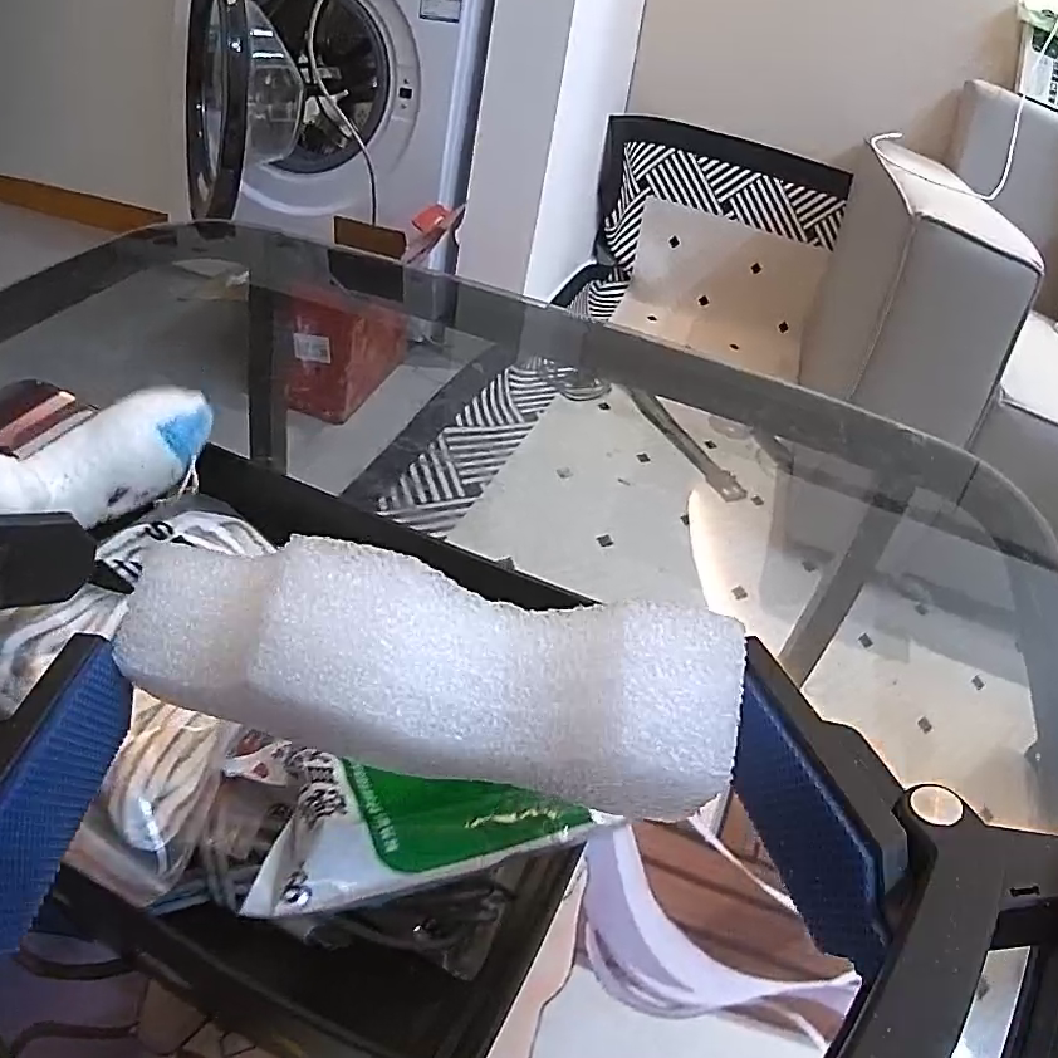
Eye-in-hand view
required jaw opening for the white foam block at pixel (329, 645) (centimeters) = 3
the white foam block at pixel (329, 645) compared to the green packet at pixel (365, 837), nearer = white foam block
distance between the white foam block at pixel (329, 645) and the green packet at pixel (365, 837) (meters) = 0.05
